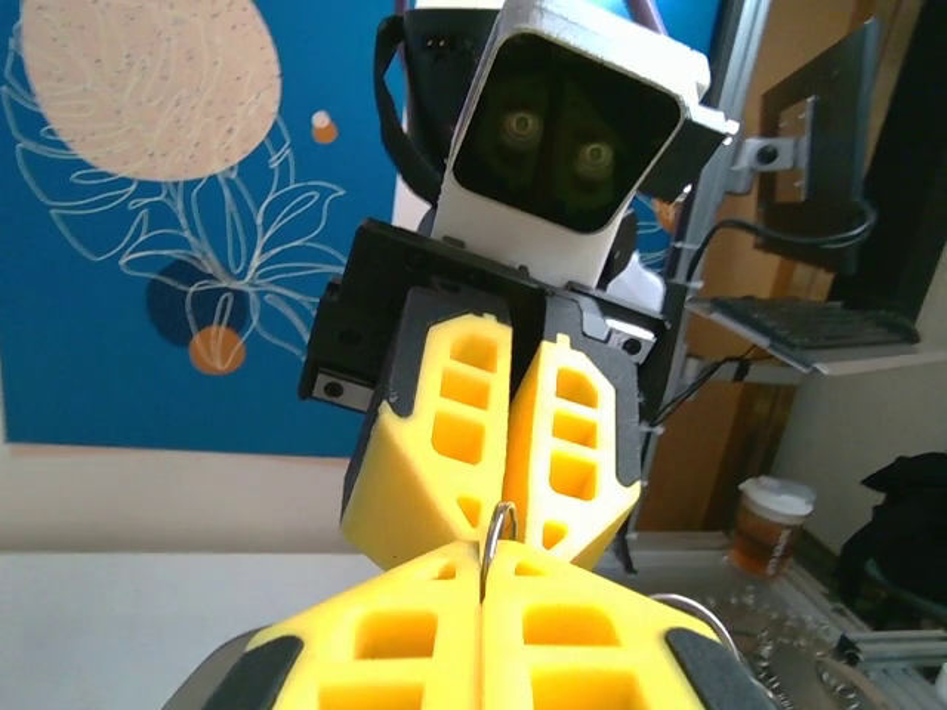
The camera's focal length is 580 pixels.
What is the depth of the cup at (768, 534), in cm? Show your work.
Real size ≈ 14.7 cm
Endpoints: (760, 576), (780, 479)
Size in pixels = sqrt((780 - 760)^2 + (576 - 479)^2) = 99 px
Depth = focal length * real size / size in pixels = 580 * 14.7 / 99 = 86.1 cm
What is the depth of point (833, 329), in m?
0.741
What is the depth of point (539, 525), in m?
0.107
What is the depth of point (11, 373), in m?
0.650
